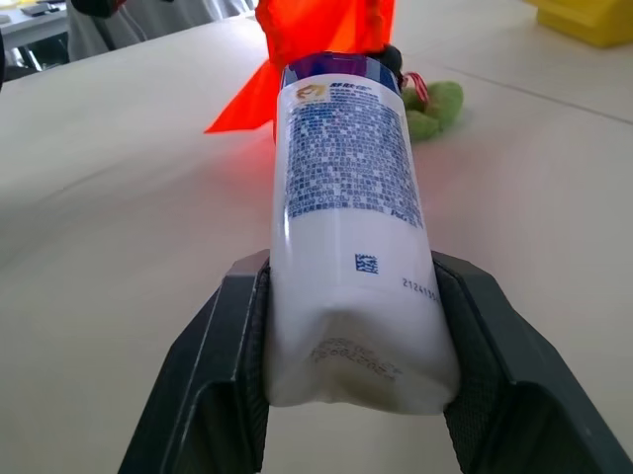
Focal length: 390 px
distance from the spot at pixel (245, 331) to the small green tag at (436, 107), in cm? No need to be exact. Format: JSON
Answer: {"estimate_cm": 24}
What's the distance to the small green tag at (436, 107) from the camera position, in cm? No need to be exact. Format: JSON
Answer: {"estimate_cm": 26}
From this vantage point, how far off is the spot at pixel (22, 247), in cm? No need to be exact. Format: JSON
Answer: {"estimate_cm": 23}
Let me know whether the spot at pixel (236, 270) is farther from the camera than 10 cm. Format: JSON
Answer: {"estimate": false}
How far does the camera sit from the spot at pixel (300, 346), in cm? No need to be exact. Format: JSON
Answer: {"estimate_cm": 7}
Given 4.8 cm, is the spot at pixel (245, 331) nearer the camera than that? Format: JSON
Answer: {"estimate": false}
